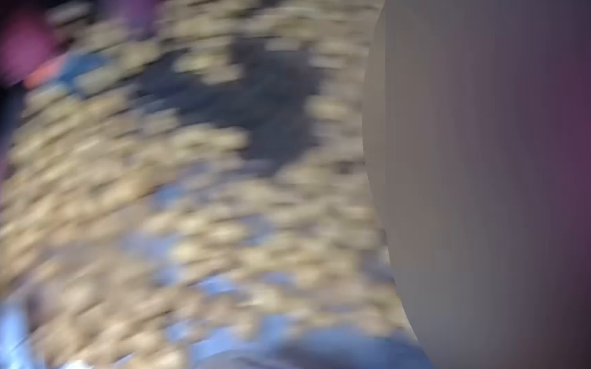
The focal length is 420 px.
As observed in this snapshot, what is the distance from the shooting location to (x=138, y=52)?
70.4cm

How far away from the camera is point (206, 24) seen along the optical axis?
2.586ft

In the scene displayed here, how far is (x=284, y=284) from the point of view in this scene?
0.533 meters

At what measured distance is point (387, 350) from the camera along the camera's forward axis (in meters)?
0.507

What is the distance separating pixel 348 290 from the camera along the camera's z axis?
53.9 cm

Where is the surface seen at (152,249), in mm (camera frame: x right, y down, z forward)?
(-187, 80, 527)

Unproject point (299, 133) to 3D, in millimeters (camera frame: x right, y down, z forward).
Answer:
(7, -80, 667)

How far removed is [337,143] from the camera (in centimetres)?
66.7

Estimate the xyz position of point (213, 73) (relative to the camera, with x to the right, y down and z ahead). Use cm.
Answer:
(-13.8, -19.8, 70.9)

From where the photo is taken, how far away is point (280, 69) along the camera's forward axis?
2.517 feet

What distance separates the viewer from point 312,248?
0.557 meters

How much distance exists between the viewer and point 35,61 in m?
0.607
